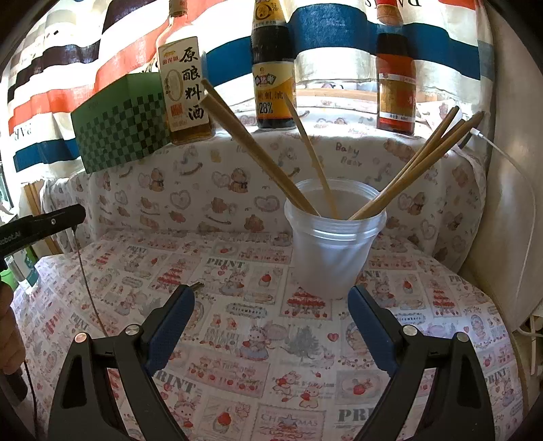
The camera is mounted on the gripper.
Question: Please tell me the depth of the point at <154, 108> as seen from the camera. [cm] Format: JSON
Answer: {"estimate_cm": 24.2}

Question: How far away does the point at <276, 381> sit from the point where this was shot in cm? Format: JSON
Answer: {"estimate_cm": 14.0}

Question: Roughly how much farther back than the point at <131, 101> is the point at <159, 225> in cm? Format: JSON
Answer: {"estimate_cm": 14.2}

Question: What depth does the camera see the point at <202, 303> at in cm? Format: JSON
Answer: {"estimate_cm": 21.4}

Question: In this picture, how far from the camera is the point at <211, 193> in cm? Format: JSON
Answer: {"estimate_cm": 28.8}

